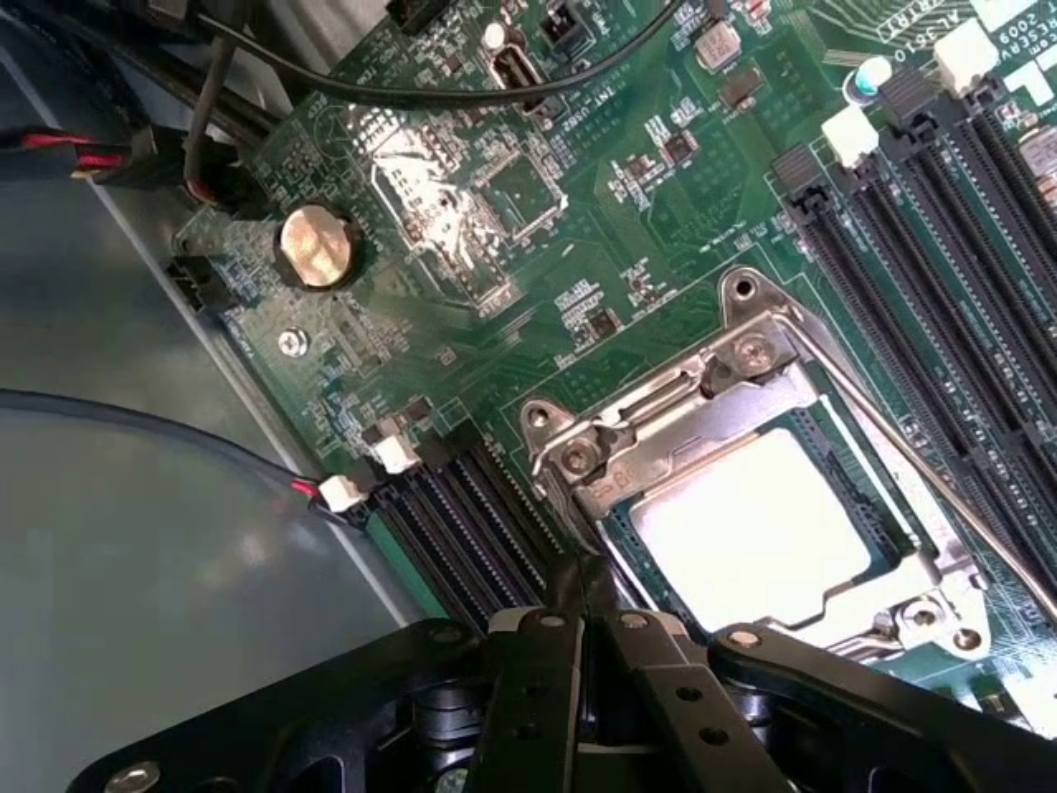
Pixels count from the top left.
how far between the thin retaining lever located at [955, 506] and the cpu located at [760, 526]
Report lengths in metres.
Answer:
0.041 metres
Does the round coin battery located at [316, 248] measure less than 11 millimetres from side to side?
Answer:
No
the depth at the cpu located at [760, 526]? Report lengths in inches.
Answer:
5.7 inches
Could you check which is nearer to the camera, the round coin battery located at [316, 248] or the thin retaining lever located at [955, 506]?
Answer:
The thin retaining lever
